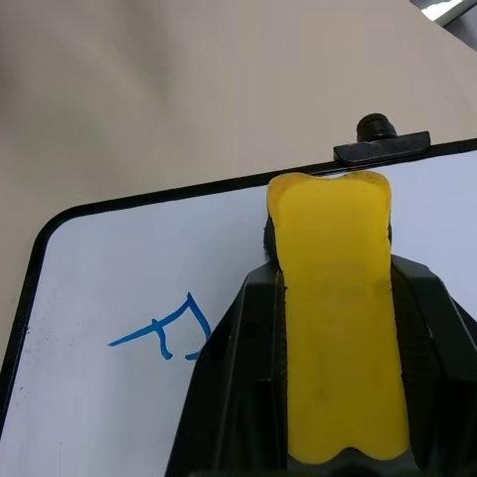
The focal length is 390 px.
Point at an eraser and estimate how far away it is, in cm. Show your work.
Position in the image: (336, 327)
Edge pixels: (327, 178), (347, 447)
Apparent size = √((347 - 327)² + (447 - 178)²) = 270 px
Physical size ≈ 5.9 cm
Depth = focal length · physical size / apparent size = 390 · 5.9 / 270 = 8.5 cm
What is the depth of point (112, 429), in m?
0.10
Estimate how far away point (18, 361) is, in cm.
11.1
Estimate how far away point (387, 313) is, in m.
0.09
